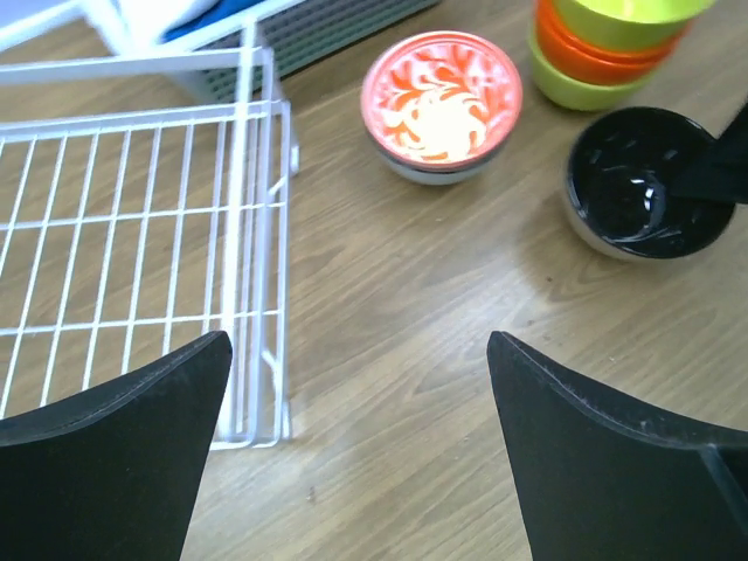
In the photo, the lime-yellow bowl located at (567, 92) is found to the right of the gripper.
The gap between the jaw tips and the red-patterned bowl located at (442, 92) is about 297 millimetres.
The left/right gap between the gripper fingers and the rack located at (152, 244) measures 183 millimetres left.
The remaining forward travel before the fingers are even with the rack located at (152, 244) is 192 millimetres.
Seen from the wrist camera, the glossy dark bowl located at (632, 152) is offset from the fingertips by 203 millimetres right.
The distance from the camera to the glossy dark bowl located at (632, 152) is 348 millimetres.
